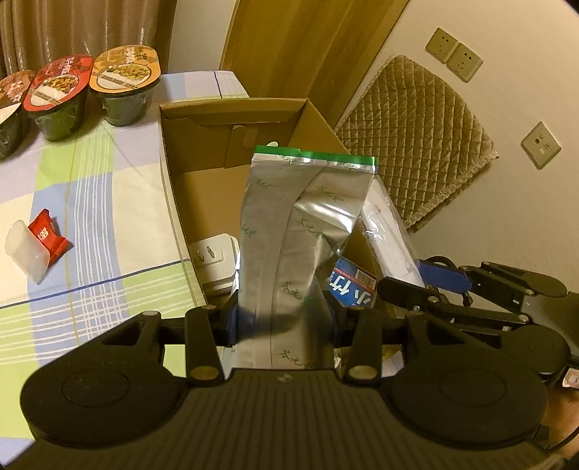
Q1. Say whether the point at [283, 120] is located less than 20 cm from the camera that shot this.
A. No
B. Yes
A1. A

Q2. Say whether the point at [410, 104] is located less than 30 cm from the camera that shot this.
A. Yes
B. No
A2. B

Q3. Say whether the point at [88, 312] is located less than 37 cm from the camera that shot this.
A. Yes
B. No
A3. A

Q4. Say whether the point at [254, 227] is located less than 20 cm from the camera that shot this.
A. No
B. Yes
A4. B

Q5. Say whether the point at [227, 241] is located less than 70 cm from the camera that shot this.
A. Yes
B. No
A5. A

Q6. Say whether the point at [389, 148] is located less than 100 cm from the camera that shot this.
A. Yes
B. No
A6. A

